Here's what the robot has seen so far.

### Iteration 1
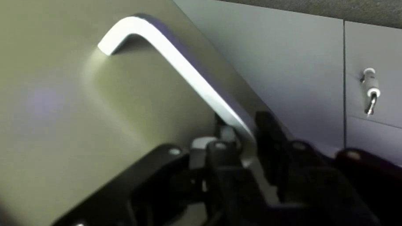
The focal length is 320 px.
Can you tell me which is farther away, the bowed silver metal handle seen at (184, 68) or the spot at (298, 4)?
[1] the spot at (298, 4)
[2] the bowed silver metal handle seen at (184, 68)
1
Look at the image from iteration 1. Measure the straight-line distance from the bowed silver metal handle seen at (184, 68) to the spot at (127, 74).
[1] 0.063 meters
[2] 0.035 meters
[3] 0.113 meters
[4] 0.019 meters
2
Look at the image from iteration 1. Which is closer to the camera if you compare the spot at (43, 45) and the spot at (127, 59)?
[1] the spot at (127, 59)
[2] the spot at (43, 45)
2

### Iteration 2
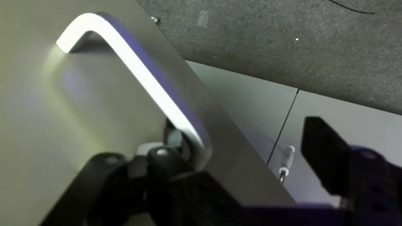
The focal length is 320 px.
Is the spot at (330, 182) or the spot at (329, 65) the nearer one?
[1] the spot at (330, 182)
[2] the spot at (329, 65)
1
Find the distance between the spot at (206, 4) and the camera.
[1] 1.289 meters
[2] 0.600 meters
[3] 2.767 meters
1
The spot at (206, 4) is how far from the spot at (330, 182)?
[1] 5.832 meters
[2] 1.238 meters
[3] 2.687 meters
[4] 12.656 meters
2
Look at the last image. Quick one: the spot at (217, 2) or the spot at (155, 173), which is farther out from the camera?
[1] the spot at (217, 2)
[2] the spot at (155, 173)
1
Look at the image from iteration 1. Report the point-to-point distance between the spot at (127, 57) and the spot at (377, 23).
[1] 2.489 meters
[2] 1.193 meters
2
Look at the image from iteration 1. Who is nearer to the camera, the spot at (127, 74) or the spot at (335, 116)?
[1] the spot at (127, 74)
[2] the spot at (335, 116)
1
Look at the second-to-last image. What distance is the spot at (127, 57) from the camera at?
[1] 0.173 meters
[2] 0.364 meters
1
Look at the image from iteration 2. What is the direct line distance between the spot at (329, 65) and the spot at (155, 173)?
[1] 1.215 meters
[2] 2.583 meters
1
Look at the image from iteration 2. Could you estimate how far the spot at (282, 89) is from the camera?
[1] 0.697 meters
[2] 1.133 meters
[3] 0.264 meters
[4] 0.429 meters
2
